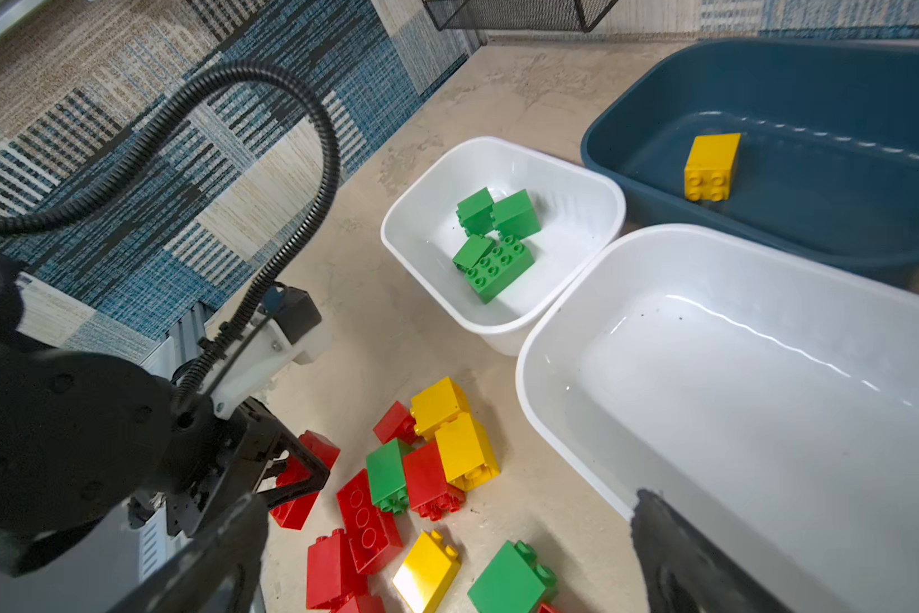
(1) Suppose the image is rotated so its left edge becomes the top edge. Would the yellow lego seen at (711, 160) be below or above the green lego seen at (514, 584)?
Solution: Below
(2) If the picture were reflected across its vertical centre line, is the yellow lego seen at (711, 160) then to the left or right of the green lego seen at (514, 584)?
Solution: Left
